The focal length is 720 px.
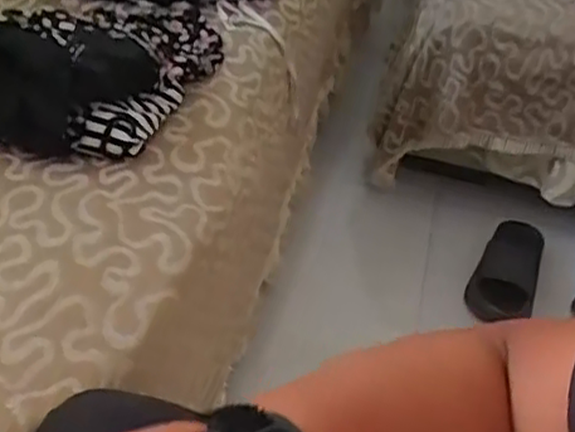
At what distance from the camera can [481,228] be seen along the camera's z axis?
1256 mm

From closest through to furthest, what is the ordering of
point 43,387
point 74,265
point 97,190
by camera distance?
1. point 43,387
2. point 74,265
3. point 97,190

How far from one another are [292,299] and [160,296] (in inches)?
37.68

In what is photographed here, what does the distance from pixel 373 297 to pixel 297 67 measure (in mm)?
693

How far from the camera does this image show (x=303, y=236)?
1.418 meters

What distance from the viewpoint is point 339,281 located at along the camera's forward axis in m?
1.508

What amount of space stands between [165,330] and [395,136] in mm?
651

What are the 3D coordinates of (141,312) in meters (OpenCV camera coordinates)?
(-0.125, 0.083, 0.613)

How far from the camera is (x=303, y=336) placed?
1.629 metres

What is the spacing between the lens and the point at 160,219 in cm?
68.4

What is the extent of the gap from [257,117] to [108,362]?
1.228ft

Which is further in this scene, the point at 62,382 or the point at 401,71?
the point at 401,71

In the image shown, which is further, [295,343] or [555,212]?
[295,343]

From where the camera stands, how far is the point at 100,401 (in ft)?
1.634

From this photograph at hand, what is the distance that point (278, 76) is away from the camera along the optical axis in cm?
90.2

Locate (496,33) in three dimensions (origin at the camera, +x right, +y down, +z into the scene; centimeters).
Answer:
(27.5, -23.9, 95.7)

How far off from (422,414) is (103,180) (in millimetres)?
502

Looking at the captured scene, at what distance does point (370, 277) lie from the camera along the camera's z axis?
147.1 cm

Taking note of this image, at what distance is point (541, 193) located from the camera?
1.171 meters

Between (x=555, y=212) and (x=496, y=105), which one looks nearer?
(x=496, y=105)

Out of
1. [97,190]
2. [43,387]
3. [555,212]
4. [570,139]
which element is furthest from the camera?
[555,212]

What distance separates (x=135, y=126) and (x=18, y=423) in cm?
33.7

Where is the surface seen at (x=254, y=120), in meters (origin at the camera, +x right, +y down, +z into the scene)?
(-0.038, -0.111, 0.848)
